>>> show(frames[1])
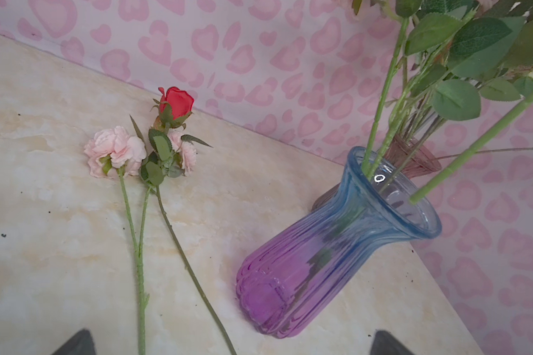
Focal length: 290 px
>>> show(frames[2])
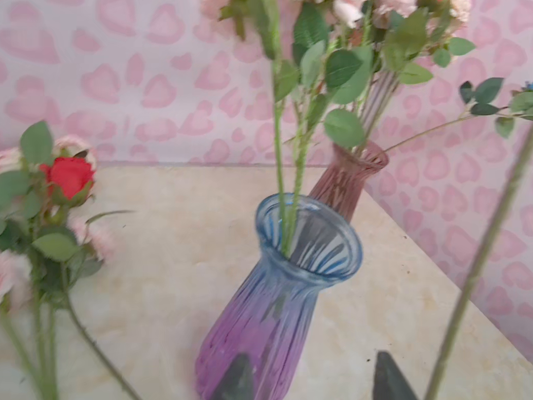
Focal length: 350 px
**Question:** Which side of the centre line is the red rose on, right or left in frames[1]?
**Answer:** left

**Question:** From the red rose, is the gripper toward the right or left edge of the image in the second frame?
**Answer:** right

